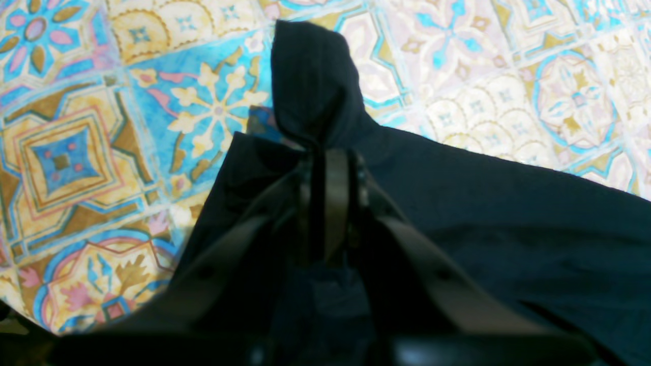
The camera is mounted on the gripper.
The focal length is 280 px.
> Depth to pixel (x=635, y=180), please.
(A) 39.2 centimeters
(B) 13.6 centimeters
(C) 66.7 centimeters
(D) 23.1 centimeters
D
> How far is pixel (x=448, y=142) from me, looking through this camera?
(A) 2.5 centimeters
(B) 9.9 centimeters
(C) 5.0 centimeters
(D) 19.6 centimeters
D
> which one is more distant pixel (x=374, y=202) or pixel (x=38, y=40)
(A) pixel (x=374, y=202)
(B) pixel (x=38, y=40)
B
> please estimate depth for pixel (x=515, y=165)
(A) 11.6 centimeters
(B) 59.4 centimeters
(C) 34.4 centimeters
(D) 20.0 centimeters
D
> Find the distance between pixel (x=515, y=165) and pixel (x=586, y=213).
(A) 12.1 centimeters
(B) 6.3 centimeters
B
